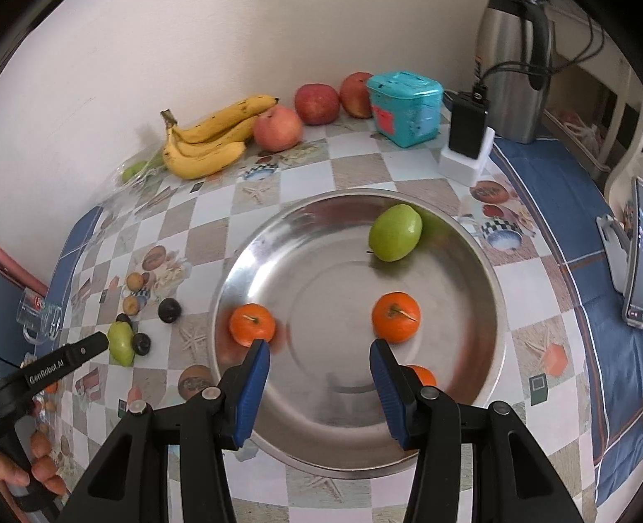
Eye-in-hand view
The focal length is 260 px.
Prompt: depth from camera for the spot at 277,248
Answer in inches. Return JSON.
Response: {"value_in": 9.4}

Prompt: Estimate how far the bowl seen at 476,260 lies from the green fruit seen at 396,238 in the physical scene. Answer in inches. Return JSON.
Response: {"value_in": 2.7}

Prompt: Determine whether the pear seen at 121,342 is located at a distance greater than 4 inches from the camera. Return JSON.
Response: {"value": true}

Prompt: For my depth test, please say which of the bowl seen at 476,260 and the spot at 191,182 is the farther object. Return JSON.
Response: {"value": "spot at 191,182"}

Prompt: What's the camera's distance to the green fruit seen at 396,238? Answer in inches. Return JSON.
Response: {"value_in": 7.6}

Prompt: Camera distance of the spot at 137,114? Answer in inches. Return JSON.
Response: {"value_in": 14.3}

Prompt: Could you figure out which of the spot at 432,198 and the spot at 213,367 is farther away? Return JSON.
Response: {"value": "spot at 432,198"}

